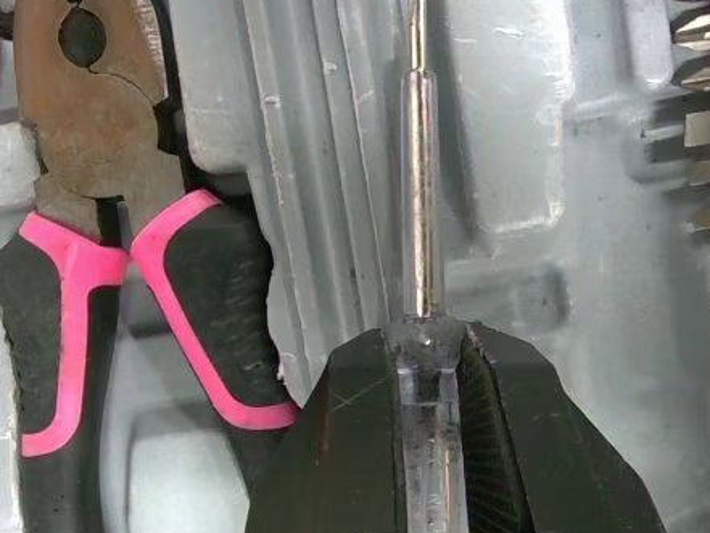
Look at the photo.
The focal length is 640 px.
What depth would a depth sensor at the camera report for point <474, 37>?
0.109m.
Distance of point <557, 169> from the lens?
0.108m.
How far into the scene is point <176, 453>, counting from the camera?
0.116m.
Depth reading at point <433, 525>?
0.101m.
